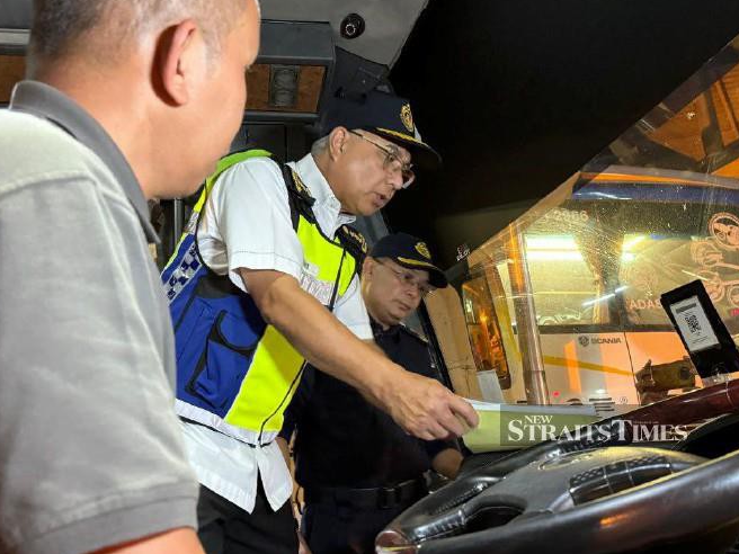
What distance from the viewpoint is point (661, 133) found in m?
1.31

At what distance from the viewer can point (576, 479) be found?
2.00ft

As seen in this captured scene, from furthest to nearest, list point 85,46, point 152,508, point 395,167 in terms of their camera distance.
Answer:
point 395,167 → point 85,46 → point 152,508

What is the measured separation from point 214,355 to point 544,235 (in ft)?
2.82

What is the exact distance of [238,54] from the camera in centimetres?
70

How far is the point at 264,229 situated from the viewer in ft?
4.89

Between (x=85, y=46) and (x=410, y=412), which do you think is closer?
(x=85, y=46)

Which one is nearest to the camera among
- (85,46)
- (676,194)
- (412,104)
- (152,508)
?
(152,508)

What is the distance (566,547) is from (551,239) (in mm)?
1408

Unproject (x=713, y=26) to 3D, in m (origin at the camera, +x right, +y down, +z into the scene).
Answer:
(0.56, -0.41, 1.31)

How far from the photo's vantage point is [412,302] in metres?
2.55

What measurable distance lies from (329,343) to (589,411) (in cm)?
44

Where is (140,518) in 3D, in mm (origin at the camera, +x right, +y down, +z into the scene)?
(-114, 120, 391)

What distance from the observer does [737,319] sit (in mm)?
941

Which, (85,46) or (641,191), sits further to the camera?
(641,191)

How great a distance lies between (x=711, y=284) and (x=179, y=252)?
3.29ft

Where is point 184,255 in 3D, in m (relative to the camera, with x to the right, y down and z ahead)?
(-0.37, -0.04, 1.58)

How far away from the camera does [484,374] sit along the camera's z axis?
7.65 feet

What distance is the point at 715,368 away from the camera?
3.07 ft

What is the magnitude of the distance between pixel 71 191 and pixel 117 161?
142 mm

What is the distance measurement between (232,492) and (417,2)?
4.96 ft

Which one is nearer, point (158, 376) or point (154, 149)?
point (158, 376)

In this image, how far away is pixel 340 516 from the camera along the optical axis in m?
2.33
